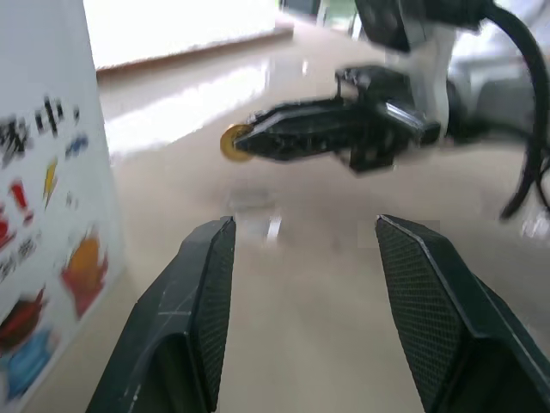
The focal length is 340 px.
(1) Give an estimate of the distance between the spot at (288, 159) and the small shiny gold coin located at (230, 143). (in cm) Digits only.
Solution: 3.5
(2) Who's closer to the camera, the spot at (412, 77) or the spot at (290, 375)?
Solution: spot at (290, 375)
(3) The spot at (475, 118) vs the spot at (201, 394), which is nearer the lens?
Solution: spot at (201, 394)
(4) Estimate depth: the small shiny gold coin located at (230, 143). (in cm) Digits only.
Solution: 19.8
